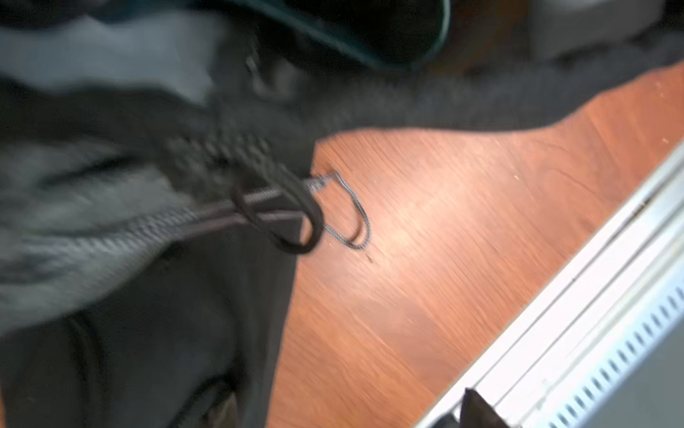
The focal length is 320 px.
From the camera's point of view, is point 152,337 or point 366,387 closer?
point 152,337

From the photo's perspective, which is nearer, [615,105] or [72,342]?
[72,342]

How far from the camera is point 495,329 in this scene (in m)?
0.260

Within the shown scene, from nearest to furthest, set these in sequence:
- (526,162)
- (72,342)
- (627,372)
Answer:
1. (72,342)
2. (526,162)
3. (627,372)

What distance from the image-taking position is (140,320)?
0.666 ft

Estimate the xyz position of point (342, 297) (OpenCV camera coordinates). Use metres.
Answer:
(0.000, 0.056, 0.231)

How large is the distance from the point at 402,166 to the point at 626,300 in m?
0.243

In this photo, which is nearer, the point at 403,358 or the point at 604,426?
the point at 403,358

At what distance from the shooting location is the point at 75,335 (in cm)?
19.8

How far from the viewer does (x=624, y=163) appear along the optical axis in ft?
0.850

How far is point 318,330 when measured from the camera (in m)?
0.231

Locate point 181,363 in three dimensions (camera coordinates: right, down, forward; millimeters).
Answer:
(-105, 91, 212)

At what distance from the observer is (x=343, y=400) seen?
243mm

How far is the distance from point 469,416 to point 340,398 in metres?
0.181

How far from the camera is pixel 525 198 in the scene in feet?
0.811

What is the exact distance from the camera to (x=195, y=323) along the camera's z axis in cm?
21.1

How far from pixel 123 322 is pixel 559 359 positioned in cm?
34.0

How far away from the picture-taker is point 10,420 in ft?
0.660

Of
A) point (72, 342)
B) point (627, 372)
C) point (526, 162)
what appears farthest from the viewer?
point (627, 372)

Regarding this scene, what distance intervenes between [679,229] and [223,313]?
38.8cm

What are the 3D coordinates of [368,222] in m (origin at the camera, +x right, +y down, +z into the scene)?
(0.019, 0.006, 0.225)

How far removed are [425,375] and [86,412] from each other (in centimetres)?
23.3

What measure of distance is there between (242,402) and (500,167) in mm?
244
